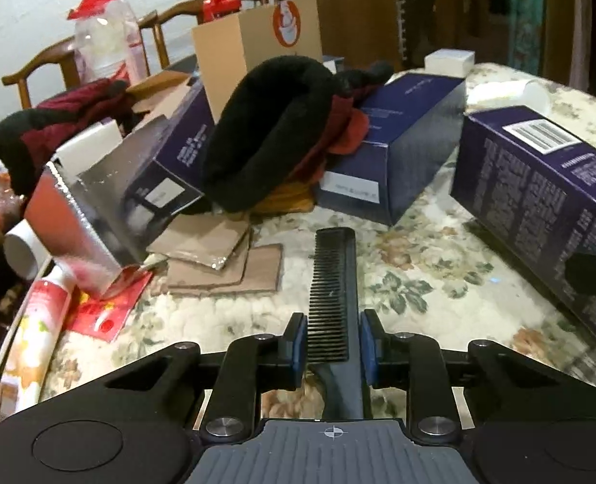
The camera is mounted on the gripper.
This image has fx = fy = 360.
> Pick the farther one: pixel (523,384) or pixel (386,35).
Pixel (386,35)
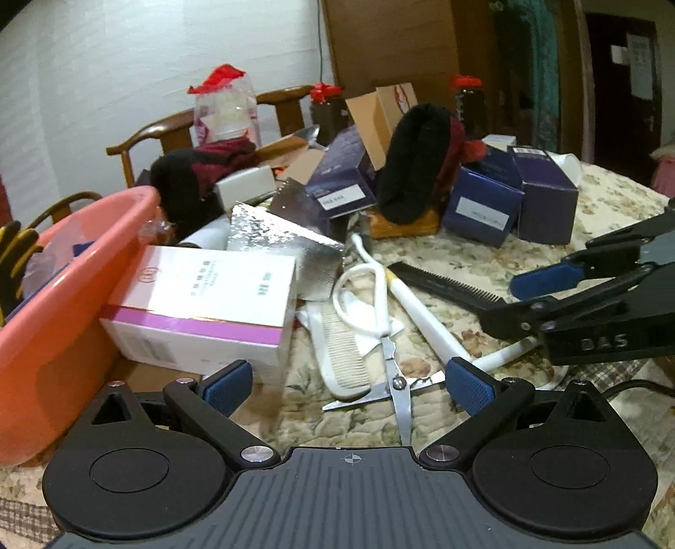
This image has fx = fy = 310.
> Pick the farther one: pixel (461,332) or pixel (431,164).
Pixel (431,164)
